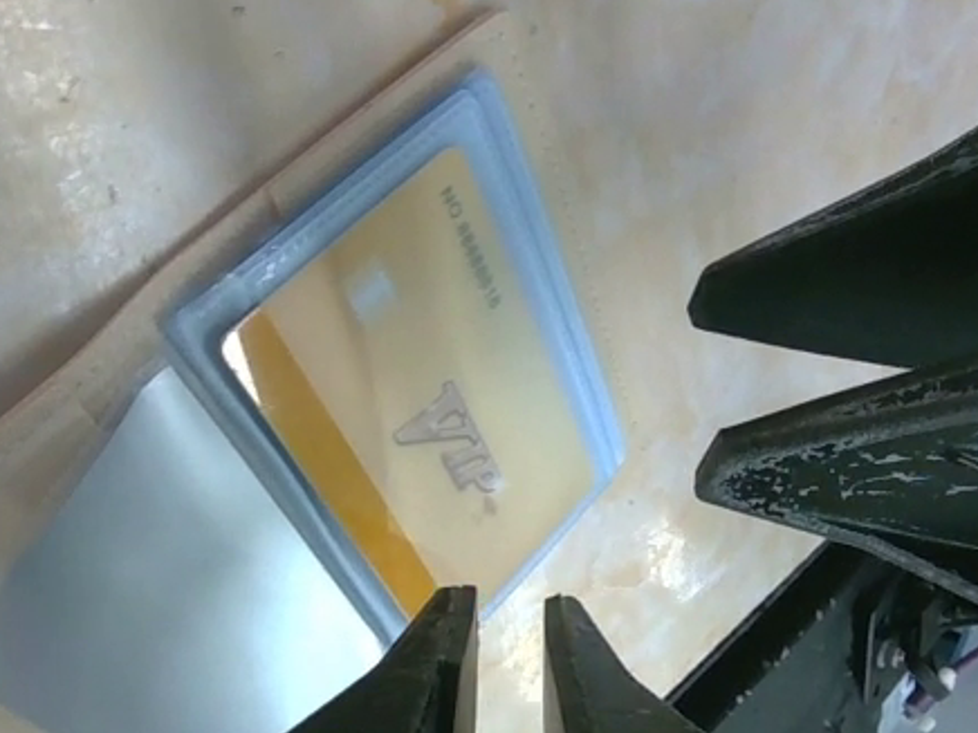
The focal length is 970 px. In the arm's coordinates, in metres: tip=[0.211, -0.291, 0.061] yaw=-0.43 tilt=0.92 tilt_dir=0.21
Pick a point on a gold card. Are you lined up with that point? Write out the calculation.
Gold card: pixel (391, 362)
Going straight down, the gripper lands at: (344, 547)
Error right in the image ~ 0.010 m
Error up in the image ~ 0.032 m
Image right, in the arm's axes = (cos(yaw), sin(yaw)) = (cos(-0.43), sin(-0.43)) = (0.909, -0.417)
Image up, in the arm's axes = (-sin(yaw), cos(yaw)) = (0.417, 0.909)
Move = error right * image right + error up * image up = 0.010 * (0.909, -0.417) + 0.032 * (0.417, 0.909) = (0.022, 0.025) m
Goal = tip + move = (0.211, -0.291) + (0.022, 0.025) = (0.233, -0.266) m
Distance to move = sqrt(0.022**2 + 0.025**2) = 0.033 m
Lined up (within 0.02 m)? 0.033 >= 0.02, so no
